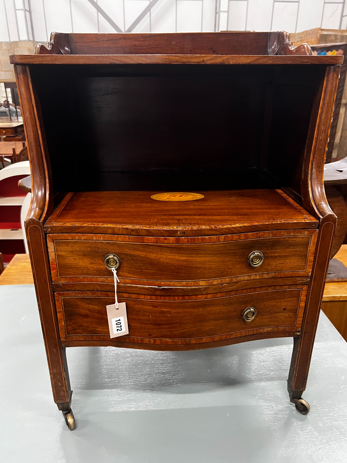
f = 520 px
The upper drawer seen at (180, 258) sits 84.8 cm from the camera.
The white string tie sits 86.8 cm from the camera.
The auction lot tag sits 89.2 cm from the camera.
